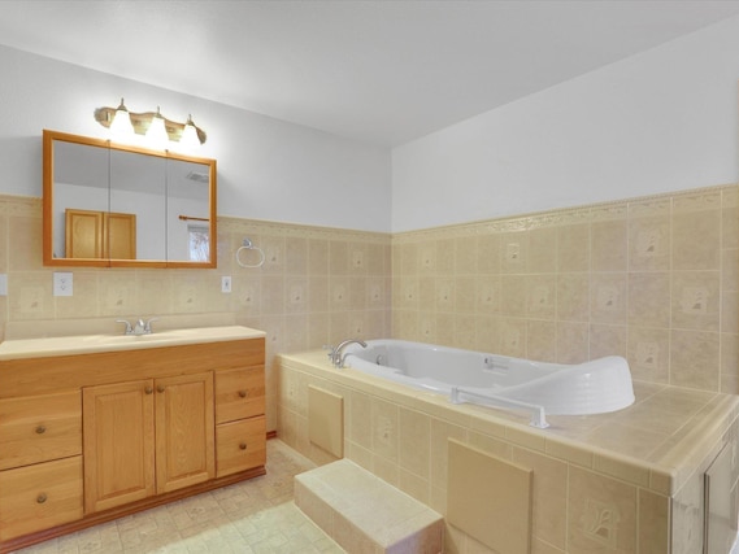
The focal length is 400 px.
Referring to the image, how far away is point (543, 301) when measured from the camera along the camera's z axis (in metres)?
2.48

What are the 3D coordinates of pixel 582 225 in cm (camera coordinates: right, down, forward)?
(122, -30, 231)

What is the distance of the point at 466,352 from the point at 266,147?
2.03 m

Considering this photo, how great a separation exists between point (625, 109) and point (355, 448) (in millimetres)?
2301

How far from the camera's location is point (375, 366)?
225cm

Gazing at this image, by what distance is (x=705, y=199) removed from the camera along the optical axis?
1.90 metres

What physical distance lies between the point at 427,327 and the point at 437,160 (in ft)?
4.39

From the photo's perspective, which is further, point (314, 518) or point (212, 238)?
point (212, 238)

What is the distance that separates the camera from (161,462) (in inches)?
77.0

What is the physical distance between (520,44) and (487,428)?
1837 mm

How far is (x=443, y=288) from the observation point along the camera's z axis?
3.10 metres

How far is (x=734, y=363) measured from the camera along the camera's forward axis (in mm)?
1822

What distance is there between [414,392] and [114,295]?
1.75 meters

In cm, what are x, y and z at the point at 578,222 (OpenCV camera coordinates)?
(121, -31, 233)

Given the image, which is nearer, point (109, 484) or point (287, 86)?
point (109, 484)

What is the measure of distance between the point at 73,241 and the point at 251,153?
1217 mm

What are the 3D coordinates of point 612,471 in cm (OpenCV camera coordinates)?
(72, 58, 119)

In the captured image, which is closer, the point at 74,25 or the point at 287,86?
the point at 74,25

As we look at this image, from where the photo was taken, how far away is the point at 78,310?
7.02 ft

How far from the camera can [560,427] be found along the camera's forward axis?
4.70 ft

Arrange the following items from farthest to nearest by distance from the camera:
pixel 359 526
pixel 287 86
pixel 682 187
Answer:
pixel 287 86
pixel 682 187
pixel 359 526

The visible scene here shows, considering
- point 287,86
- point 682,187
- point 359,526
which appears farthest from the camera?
point 287,86

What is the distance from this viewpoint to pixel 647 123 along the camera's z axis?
2.07 m
